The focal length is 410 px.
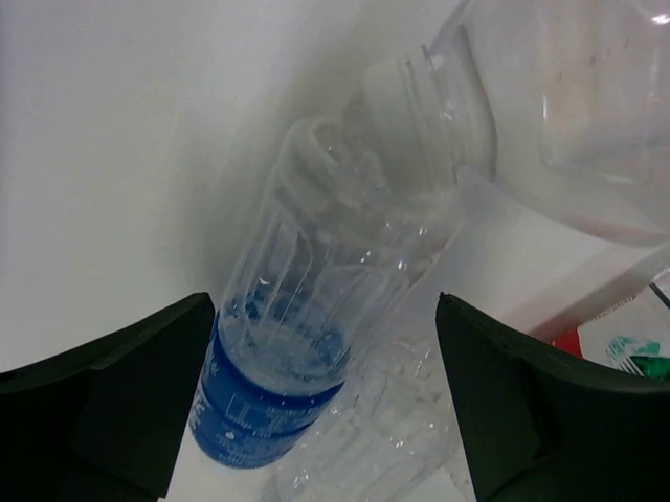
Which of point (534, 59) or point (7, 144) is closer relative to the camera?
point (534, 59)

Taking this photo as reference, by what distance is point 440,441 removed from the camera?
261 mm

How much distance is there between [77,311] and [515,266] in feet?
0.76

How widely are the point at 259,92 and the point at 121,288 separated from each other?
0.431 ft

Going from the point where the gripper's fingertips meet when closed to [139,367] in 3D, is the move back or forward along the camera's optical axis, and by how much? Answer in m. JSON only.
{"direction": "back", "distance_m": 0.054}

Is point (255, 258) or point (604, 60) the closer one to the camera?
point (604, 60)

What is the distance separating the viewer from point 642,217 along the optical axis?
6.55 inches

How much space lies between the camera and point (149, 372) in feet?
0.33

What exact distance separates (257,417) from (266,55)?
14.2cm

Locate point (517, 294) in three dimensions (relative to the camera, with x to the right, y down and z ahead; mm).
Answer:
(85, 20, 193)

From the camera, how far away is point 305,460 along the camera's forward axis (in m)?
0.29

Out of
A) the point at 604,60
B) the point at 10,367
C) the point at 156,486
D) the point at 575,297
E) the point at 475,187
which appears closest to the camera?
the point at 156,486

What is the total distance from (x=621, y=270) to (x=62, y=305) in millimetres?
285

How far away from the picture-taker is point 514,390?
0.272 ft

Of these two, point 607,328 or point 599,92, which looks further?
point 607,328

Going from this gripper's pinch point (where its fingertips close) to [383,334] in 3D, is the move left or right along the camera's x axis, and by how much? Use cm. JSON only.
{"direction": "right", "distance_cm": 3.0}

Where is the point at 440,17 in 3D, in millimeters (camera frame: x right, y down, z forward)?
(34, -78, 135)

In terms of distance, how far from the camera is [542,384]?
0.234ft

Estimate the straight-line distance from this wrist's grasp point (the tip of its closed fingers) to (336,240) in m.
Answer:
0.04

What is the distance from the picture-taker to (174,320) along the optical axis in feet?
0.38

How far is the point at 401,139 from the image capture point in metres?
0.16

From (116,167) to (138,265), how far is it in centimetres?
5.2

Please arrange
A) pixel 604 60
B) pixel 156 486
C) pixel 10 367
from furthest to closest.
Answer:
pixel 10 367, pixel 604 60, pixel 156 486

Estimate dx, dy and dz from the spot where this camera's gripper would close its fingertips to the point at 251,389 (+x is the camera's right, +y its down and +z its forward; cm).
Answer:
(-2.8, 3.7, 1.5)

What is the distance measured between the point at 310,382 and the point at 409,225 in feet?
0.26

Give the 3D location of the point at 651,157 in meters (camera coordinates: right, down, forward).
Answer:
(0.118, -0.036, 0.153)

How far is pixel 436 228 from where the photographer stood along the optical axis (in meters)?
0.18
